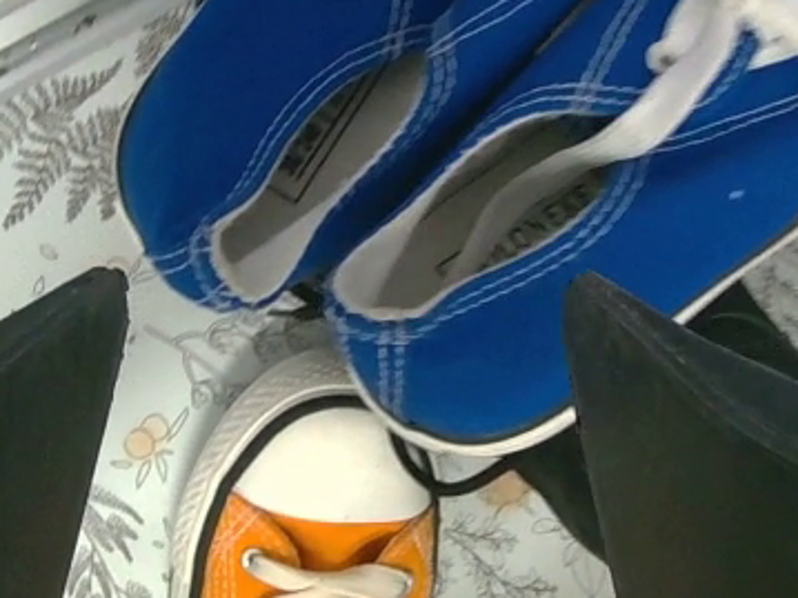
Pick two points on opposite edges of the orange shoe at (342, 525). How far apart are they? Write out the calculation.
Physical span ≈ 8.5 cm
Opposite edges: (176, 525), (436, 525)
Span in the image = 436 - 176 = 260 px
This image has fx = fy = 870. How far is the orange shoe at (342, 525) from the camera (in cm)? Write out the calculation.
Depth = focal length × physical span / span in the image = 870 × 8.5 / 260 = 28.4 cm
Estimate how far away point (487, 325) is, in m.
0.192
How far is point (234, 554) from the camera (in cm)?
27.0
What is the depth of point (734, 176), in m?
0.201
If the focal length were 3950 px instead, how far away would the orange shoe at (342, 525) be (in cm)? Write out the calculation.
Depth = focal length × physical span / span in the image = 3950 × 8.5 / 260 = 129.1 cm
